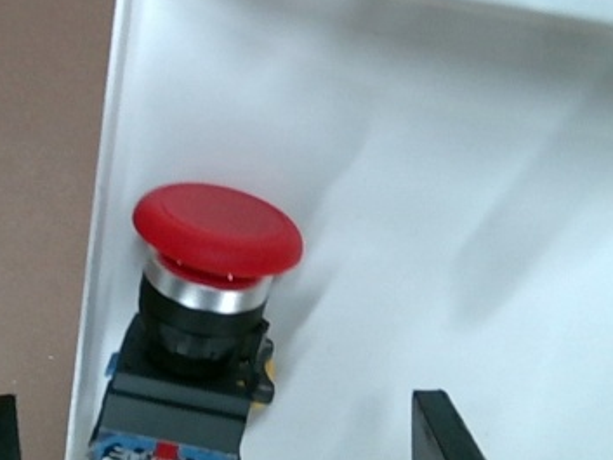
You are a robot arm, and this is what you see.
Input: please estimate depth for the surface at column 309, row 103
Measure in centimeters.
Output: 23.2 centimeters.
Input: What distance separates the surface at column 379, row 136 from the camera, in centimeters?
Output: 23.5 centimeters.
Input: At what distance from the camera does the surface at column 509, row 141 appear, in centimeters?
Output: 23.7 centimeters.
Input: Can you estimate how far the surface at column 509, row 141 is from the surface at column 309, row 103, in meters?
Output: 0.071 meters.
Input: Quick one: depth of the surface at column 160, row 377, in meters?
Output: 0.223 meters.
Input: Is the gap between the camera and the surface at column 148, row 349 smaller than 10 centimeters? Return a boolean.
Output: False
